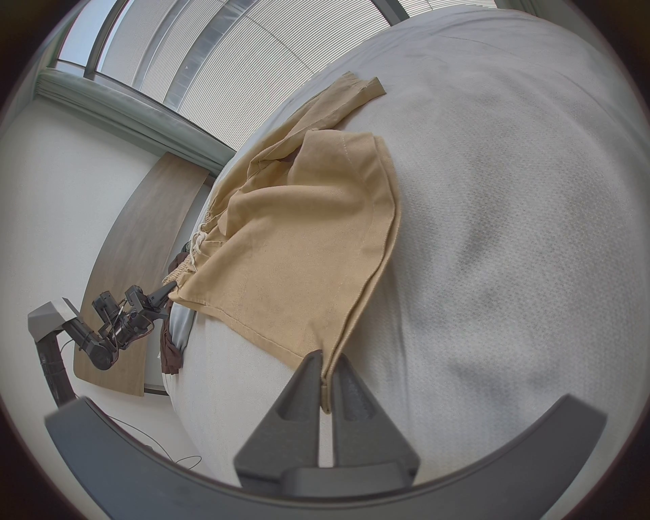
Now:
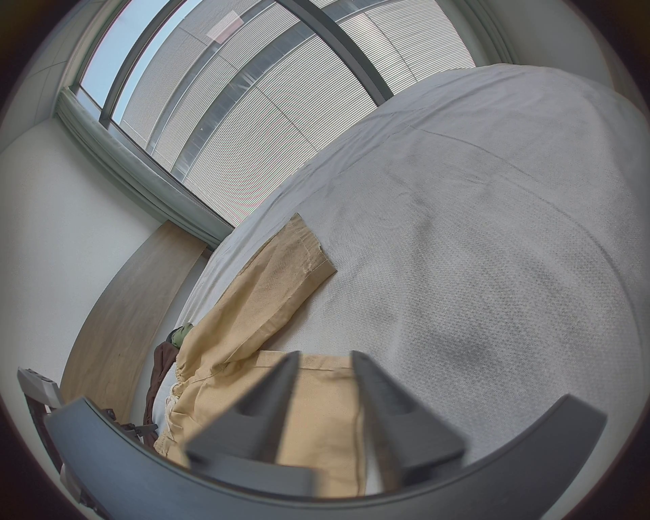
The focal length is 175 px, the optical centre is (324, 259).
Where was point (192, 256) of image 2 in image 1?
[196, 184]
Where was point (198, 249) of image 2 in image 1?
[201, 176]
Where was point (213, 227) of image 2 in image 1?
[215, 152]
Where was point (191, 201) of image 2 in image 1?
[190, 128]
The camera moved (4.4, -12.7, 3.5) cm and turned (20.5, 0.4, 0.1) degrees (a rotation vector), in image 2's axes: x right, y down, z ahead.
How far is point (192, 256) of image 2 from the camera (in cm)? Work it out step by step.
In image 1: (196, 184)
Lens distortion: too large to triangulate
Depth ~ 111.5 cm
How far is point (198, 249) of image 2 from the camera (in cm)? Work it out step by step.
In image 1: (201, 176)
Lens distortion: too large to triangulate
Depth ~ 118.2 cm
